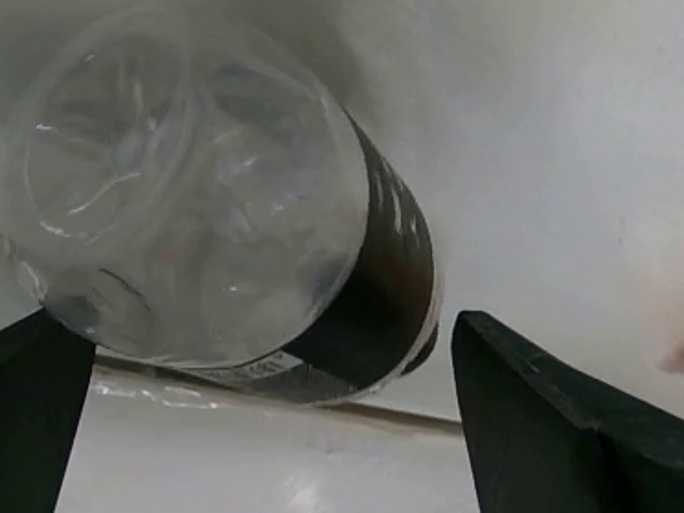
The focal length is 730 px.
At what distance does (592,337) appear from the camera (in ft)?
0.990

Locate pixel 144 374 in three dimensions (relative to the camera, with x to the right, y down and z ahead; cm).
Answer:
(-6.4, 3.8, 23.3)

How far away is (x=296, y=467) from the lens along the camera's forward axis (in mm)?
313

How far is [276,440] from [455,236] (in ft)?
0.388

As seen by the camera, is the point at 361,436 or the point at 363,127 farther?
the point at 361,436

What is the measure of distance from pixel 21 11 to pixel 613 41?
0.141m

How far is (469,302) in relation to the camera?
0.845ft

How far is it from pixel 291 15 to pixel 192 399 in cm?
14.7

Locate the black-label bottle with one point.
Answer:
(216, 234)

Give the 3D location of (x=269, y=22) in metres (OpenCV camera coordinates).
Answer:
(-0.016, -0.050, 0.154)

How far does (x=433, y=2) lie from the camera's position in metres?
0.162

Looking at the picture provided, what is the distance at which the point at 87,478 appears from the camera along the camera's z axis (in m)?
0.274

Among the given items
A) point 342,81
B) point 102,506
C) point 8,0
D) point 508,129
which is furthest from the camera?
point 102,506

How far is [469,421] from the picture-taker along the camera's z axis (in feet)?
0.447

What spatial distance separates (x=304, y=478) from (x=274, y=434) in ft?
0.156

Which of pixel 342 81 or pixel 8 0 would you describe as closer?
pixel 8 0

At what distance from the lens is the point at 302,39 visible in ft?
0.523

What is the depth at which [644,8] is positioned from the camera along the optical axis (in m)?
0.180
